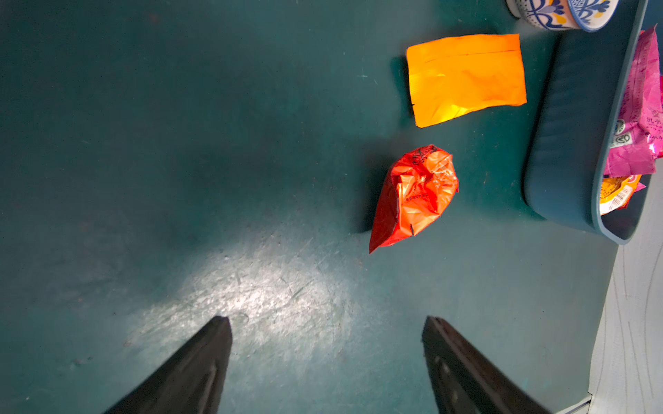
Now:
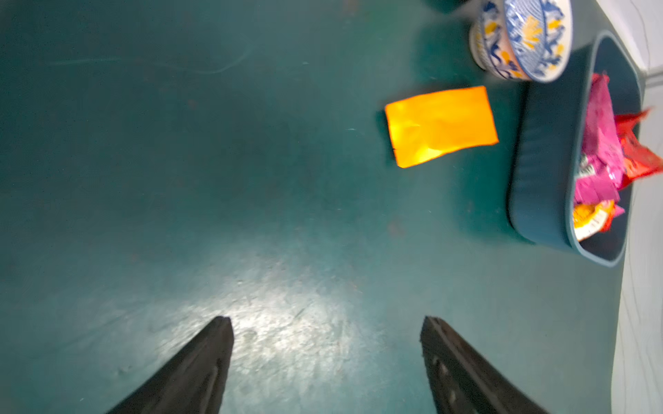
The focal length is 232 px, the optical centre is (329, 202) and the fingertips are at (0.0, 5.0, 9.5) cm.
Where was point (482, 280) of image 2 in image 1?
[490, 258]
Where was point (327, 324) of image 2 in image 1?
[328, 304]
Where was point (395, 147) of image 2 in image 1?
[414, 102]
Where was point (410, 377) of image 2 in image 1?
[412, 356]
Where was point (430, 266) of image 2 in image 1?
[439, 242]
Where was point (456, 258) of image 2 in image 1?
[467, 234]
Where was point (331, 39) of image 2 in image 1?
out of view
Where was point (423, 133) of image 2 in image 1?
[446, 86]
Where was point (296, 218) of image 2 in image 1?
[295, 182]
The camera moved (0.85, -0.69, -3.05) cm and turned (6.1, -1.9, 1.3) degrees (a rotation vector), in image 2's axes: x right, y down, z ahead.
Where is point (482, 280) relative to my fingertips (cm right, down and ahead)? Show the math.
In image 1: (490, 258)
Lens distortion: small
Corrected for the turn = (490, 258) rotated by (-6.1, 1.9, -1.3) degrees = (509, 283)
Disparity in x = 509 - 482 = 27 px
Pixels from centre = 509 - 329 = 180 px
Depth = (focal length * move right - pixels from centre * move ahead) / disparity = (232 * 0.85 - 180 * (-3.05)) / 27 = (197.2 - (-549)) / 27 = 746.2 / 27 = 27.6 cm
Right of the camera: about 18.2 cm
Down from the camera: about 8.7 cm
Offset = (right, down, depth) - fingertips = (18.2, 8.7, 27.6) - (0.0, 5.0, 9.5) = (18.2, 3.7, 18.1) cm
If I closed now, would that point be between the fingertips? no
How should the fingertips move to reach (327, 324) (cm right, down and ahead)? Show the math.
In image 1: (328, 304)
Lens distortion: small
Corrected for the turn = (328, 304) rotated by (-6.1, 1.9, -1.3) degrees = (339, 335)
Disparity in x = 339 - 327 = 12 px
Pixels from centre = 339 - 329 = 10 px
Depth = (focal length * move right - pixels from centre * move ahead) / disparity = (232 * 0.85 - 10 * (-3.05)) / 12 = (197.2 - (-30.5)) / 12 = 227.7 / 12 = 19.0 cm
Right of the camera: about -0.2 cm
Down from the camera: about 9.4 cm
Offset = (right, down, depth) - fingertips = (-0.2, 9.4, 19.0) - (0.0, 5.0, 9.5) = (-0.2, 4.4, 9.5) cm
If I closed now, would that point be between the fingertips? no
